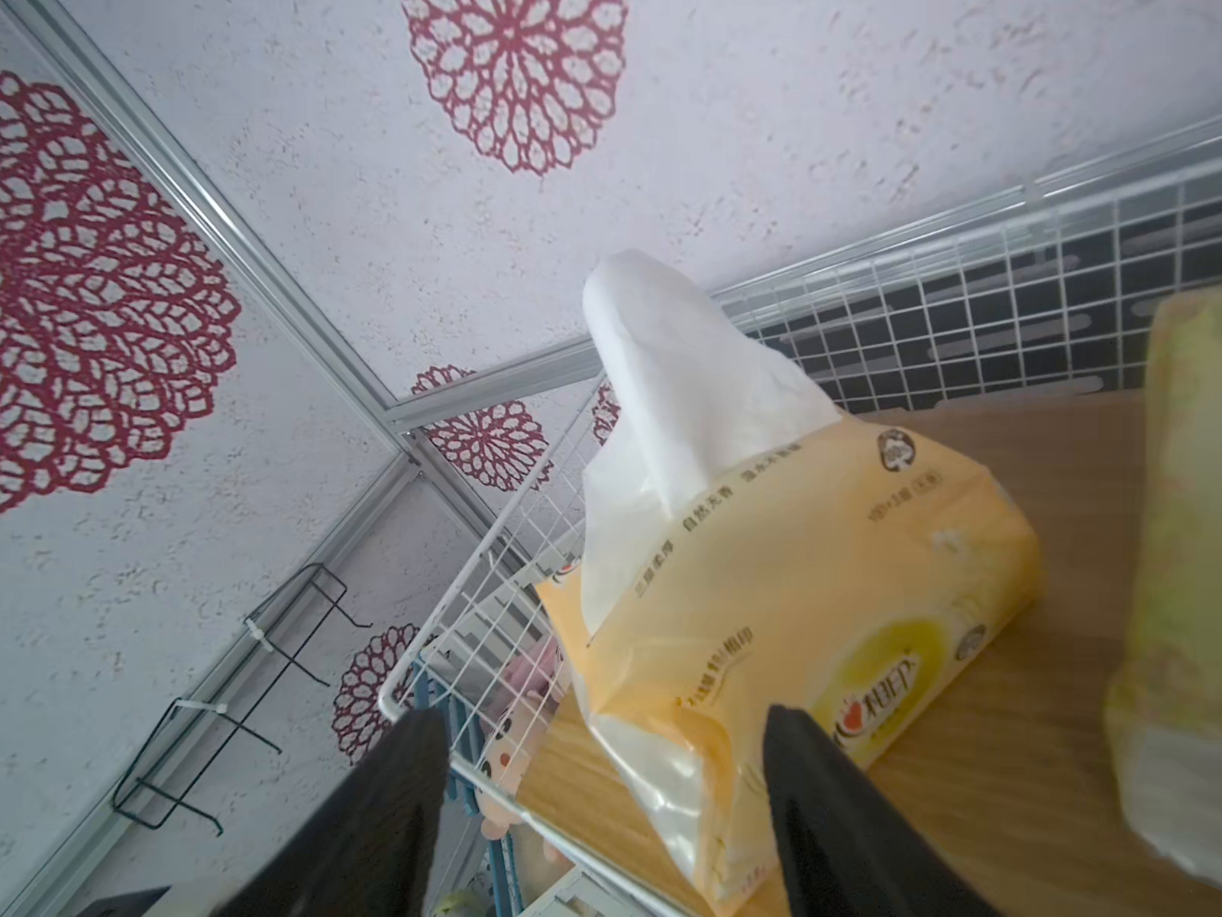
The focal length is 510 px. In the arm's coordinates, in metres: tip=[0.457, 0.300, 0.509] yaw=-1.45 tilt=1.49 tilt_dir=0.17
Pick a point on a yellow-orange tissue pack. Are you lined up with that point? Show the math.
Yellow-orange tissue pack: at (922, 575)
Where the gripper would land if lowered vertically: (715, 860)
Gap right in the picture ≈ 0.068 m
Gap up in the picture ≈ 0.041 m
Picture right, in the arm's axes = (cos(yaw), sin(yaw)) = (cos(-1.45), sin(-1.45)) = (0.121, -0.993)
Picture up, in the arm's axes = (-sin(yaw), cos(yaw)) = (0.993, 0.121)
Move = gap right × picture right + gap up × picture up = 0.068 × (0.121, -0.993) + 0.041 × (0.993, 0.121) = (0.049, -0.063) m
New position = tip + move = (0.457, 0.300) + (0.049, -0.063) = (0.506, 0.237) m
Distance to move = √(0.049² + (-0.063)²) = 0.080 m
Lined up (within 0.02 m)? 0.080 ≥ 0.02, so no
